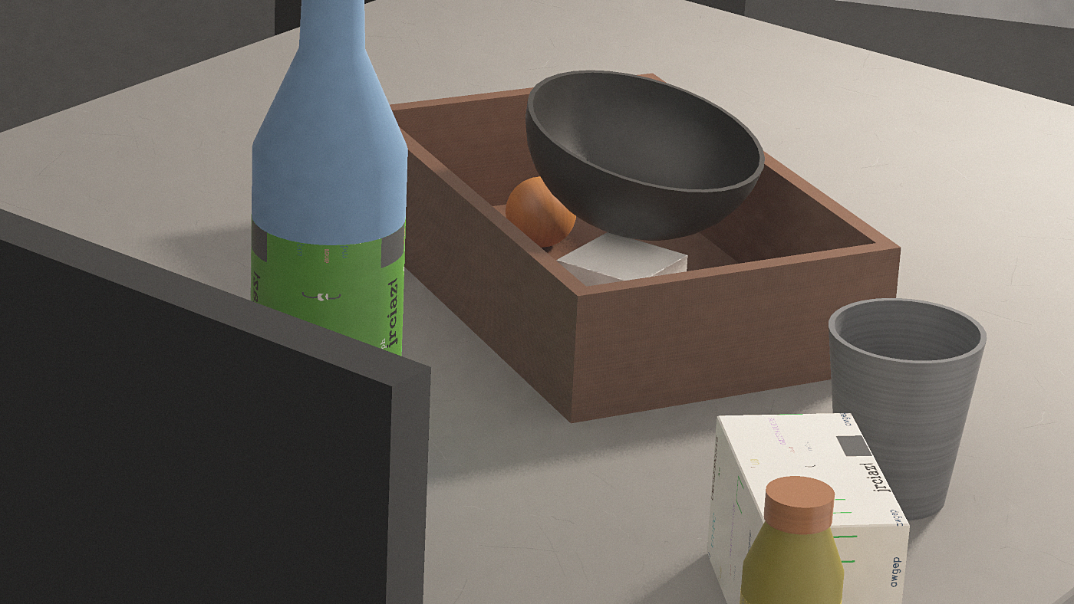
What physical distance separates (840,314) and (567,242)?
33.9cm

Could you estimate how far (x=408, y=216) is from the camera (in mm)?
1873

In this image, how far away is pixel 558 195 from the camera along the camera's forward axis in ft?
5.847

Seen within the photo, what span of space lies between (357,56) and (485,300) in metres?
0.296

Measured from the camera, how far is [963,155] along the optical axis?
210.4 cm

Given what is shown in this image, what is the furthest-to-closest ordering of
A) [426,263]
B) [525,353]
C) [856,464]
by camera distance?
[426,263], [525,353], [856,464]

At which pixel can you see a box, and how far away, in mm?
[826, 458], 1506 mm

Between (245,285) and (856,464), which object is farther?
(245,285)

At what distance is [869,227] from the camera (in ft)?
5.842

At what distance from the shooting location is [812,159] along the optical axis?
208.5 cm

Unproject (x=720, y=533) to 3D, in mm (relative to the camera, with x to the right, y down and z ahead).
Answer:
(89, 113, 1541)

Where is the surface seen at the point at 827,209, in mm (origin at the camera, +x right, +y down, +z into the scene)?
(165, -53, 1804)

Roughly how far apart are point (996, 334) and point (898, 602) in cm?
40.4

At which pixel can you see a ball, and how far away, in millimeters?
(538, 213), 1893 millimeters

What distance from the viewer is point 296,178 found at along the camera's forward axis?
4.981 feet

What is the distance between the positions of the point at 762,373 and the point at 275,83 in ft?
1.821

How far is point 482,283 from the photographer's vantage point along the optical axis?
178.7 cm

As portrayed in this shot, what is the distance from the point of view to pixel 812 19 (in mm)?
4726

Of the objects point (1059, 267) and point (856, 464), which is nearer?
point (856, 464)
